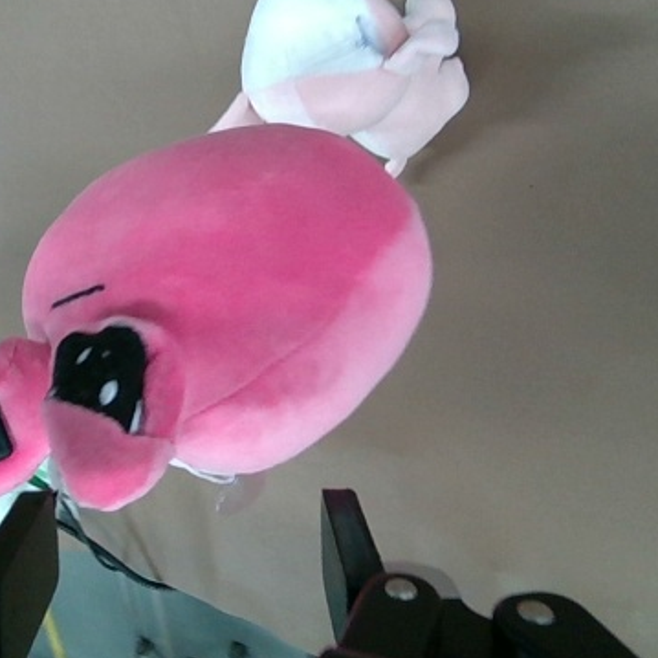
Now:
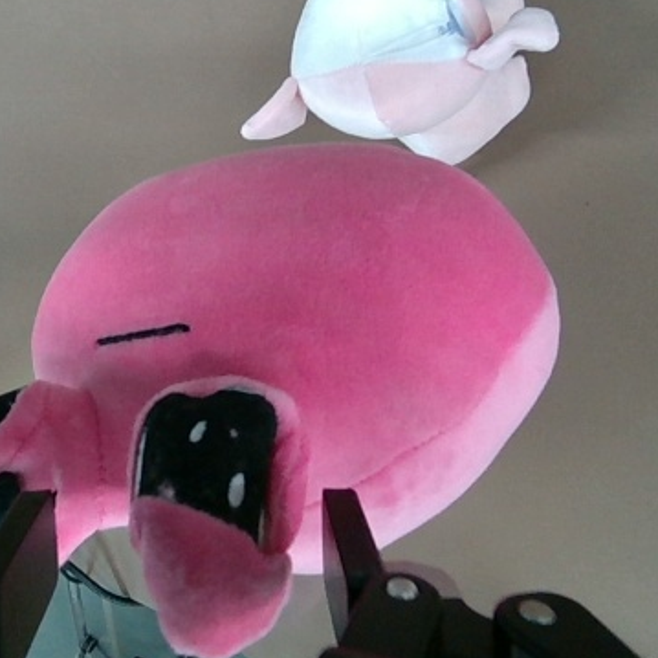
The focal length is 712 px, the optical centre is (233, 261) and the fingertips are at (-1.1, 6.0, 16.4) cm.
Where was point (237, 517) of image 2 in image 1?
[107, 410]
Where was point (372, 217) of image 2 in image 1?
[240, 185]
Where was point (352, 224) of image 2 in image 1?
[223, 193]
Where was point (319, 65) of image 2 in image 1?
[260, 80]
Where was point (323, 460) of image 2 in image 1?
[202, 376]
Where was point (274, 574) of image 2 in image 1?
[135, 448]
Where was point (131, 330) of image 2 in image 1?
[69, 294]
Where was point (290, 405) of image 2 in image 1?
[157, 333]
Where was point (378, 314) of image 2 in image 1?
[239, 260]
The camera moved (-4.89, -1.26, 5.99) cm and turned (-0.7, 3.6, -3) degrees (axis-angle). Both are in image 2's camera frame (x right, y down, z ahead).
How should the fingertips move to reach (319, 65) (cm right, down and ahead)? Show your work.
In image 1: (260, 80)
Lens distortion: small
Corrected for the turn = (260, 80) rotated by (0.7, -3.6, 3) degrees = (225, 71)
Disparity in x = 225 − 319 = -94 px
Pixels from centre = 225 − 233 = -8 px
Depth = (focal length × move right − pixels from centre × move ahead) ÷ disparity = (712 × (-4.89) − (-8) × 5.99) ÷ (-94) = (-3481.68 − (-47.92)) ÷ (-94) = -3433.76 ÷ (-94) = 36.5 cm
Right of the camera = (x − centre x) × depth ÷ focal length = (319 − 233) × 36.5 ÷ 712 = 4.4 cm
Down from the camera = (y − centre y) × depth ÷ focal length = (65 − 261) × 36.5 ÷ 712 = -10.0 cm
Offset = (right, down, depth) − fingertips = (4.4, -10.0, 36.5) − (-1.1, 6.0, 16.4) = (5.5, -16.0, 20.1) cm
If I closed now, would that point be between the fingertips? no
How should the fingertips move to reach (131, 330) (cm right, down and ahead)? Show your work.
In image 1: (69, 294)
Lens distortion: small
Corrected for the turn = (69, 294) rotated by (0.7, -3.6, 3) degrees = (20, 276)
Disparity in x = 20 − 131 = -111 px
Pixels from centre = 20 − 233 = -213 px
Depth = (focal length × move right − pixels from centre × move ahead) ÷ disparity = (712 × (-4.89) − (-213) × 5.99) ÷ (-111) = (-3481.68 − (-1275.87)) ÷ (-111) = -2205.81 ÷ (-111) = 19.9 cm
Right of the camera = (x − centre x) × depth ÷ focal length = (131 − 233) × 19.9 ÷ 712 = -2.9 cm
Down from the camera = (y − centre y) × depth ÷ focal length = (330 − 261) × 19.9 ÷ 712 = 1.9 cm
Offset = (right, down, depth) − fingertips = (-2.9, 1.9, 19.9) − (-1.1, 6.0, 16.4) = (-1.8, -4.1, 3.5) cm
If I closed now, would that point be between the fingertips? no
